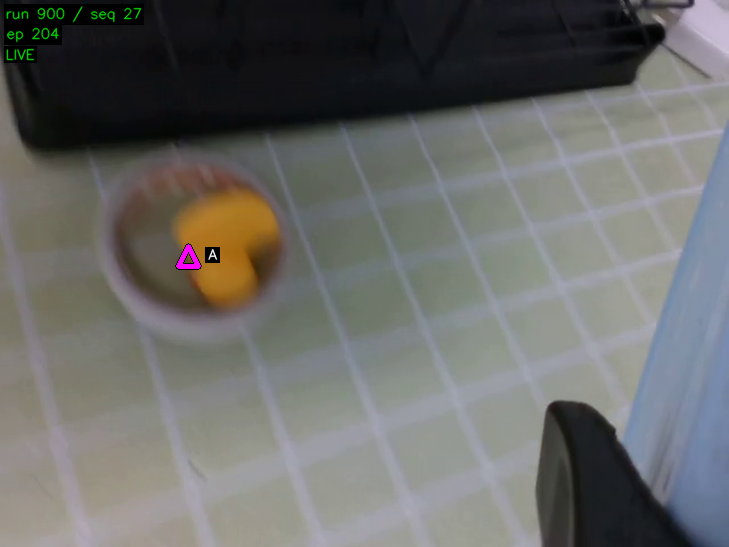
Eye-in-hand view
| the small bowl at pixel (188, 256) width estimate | 0.10 m. |
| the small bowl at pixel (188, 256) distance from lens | 0.36 m. |
